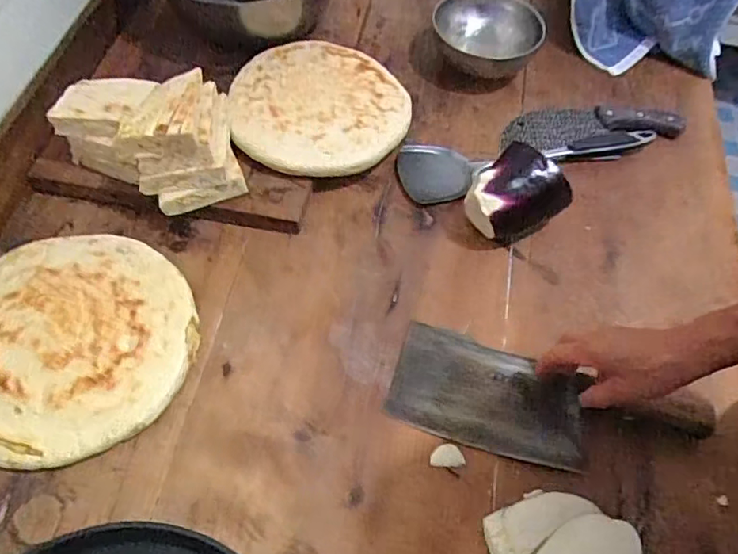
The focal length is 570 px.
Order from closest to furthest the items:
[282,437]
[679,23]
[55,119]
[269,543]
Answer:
[269,543] < [282,437] < [55,119] < [679,23]

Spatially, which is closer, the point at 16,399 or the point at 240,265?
the point at 16,399

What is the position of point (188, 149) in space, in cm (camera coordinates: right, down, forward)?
(-18.7, -13.2, 58.8)

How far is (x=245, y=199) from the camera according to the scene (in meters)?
0.652

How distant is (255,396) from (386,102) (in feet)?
1.293

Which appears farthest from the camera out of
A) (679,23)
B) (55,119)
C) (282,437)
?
(679,23)

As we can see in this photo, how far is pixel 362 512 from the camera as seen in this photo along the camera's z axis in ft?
1.666

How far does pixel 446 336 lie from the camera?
604 mm

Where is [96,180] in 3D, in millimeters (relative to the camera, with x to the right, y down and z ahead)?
(-317, -112, 654)

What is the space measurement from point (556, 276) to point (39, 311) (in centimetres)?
56.0

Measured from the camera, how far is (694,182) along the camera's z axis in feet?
2.447

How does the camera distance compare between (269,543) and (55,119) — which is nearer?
(269,543)

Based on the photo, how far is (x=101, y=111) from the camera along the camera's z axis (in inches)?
23.85

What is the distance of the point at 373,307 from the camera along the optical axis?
62.4 cm

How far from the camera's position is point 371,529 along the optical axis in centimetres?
50.2

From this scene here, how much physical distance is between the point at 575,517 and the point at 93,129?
60.8 cm

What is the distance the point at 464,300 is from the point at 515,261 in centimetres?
8.3

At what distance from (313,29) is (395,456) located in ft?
1.939

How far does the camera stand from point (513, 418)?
55.5 cm

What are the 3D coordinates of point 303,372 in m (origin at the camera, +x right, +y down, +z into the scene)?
(-0.067, 0.098, 0.580)

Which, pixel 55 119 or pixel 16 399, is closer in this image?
pixel 16 399

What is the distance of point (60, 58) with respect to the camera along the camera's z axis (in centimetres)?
70.5

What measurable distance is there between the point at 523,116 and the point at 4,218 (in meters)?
0.665
